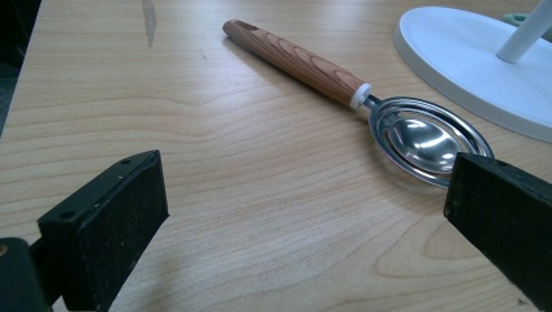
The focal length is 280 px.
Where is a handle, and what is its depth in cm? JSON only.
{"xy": [317, 72], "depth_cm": 18.1}
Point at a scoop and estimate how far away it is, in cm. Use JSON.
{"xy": [421, 133], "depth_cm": 16.6}
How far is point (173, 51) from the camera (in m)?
0.20
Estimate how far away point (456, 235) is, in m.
0.14
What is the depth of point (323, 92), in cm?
18.6
